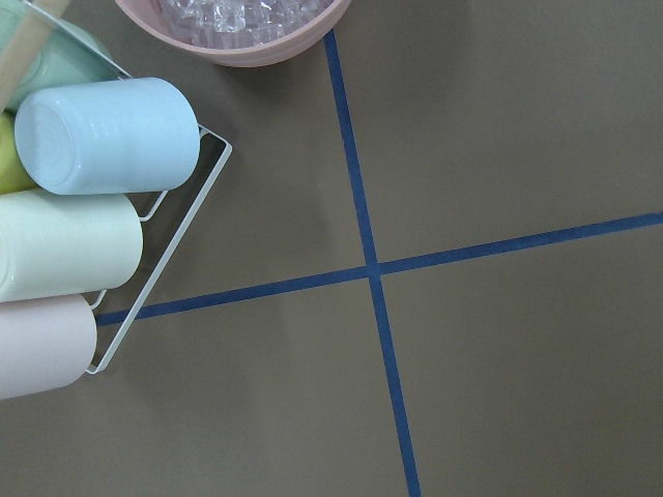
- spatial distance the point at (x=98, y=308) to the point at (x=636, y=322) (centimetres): 44.6
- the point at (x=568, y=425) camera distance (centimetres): 38.9
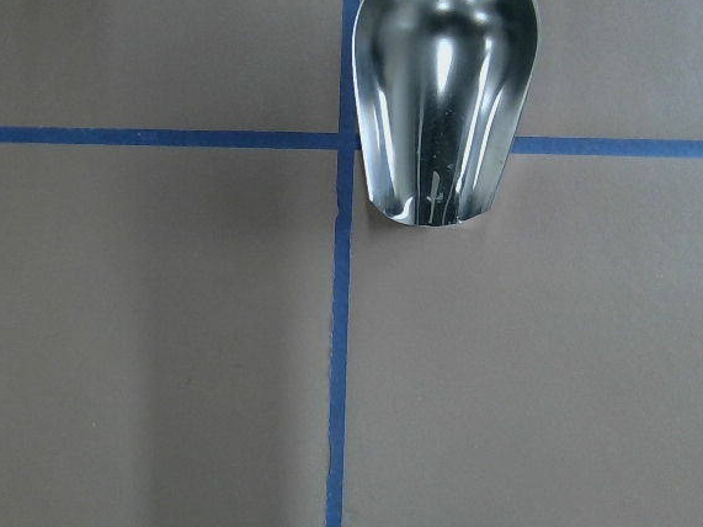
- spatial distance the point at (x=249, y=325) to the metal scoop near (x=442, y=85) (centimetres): 18.0
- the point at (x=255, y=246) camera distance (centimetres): 34.7
